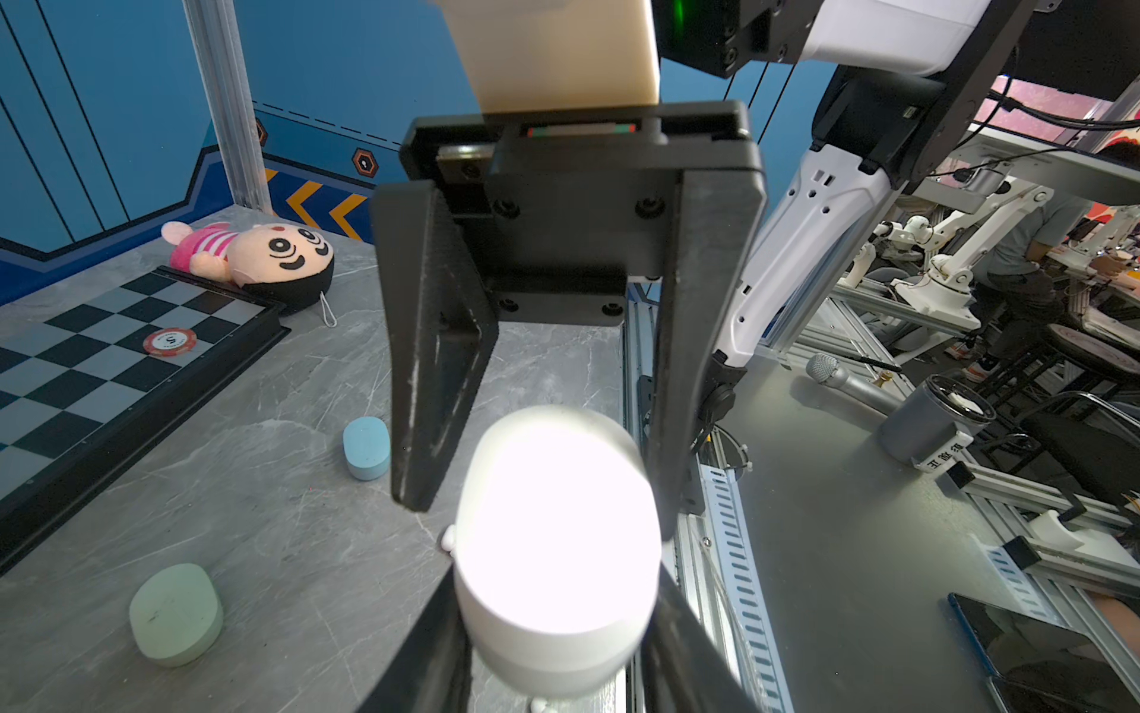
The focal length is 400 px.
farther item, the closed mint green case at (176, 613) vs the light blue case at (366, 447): light blue case
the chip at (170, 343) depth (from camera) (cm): 40.1
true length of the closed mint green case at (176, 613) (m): 0.061
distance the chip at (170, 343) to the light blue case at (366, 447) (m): 0.226
